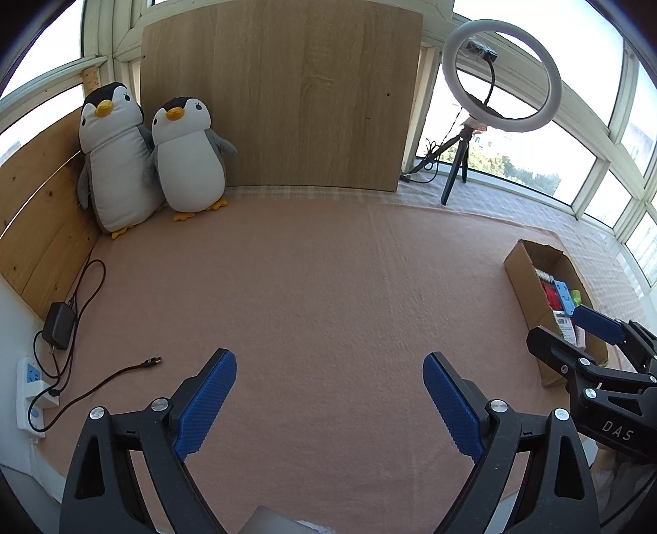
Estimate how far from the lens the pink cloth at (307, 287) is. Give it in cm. It's roughly 33.6 cm from the lens.
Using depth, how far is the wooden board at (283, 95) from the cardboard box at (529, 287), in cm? I'd say 54.8 cm.
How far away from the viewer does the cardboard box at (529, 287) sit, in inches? 12.9 in, roughly.
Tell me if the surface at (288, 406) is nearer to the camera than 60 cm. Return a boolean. True
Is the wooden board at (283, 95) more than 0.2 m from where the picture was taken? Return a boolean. True
